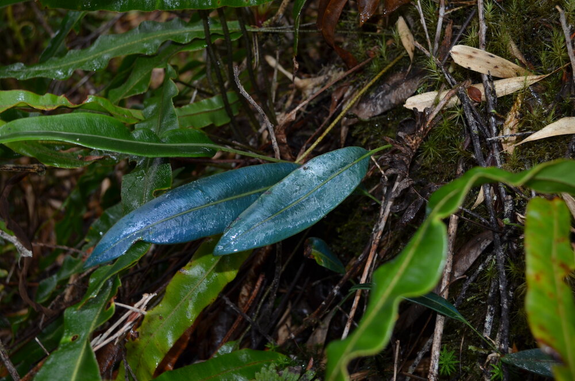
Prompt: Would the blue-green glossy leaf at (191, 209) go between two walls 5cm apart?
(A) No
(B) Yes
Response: (B) Yes

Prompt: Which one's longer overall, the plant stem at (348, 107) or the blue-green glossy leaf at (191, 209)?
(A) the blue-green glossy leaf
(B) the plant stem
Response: (A) the blue-green glossy leaf

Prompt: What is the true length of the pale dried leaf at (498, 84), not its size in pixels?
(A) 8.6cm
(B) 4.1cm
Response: (A) 8.6cm

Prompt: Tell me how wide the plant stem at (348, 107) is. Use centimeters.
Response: 0.3cm

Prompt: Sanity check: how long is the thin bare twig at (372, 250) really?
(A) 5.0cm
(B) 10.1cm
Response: (B) 10.1cm

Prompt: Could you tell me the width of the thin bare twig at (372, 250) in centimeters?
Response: 0.4cm

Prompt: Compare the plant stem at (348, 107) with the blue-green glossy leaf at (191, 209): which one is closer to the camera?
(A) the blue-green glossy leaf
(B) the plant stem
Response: (A) the blue-green glossy leaf

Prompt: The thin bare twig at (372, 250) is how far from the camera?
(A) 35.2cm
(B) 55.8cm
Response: (A) 35.2cm

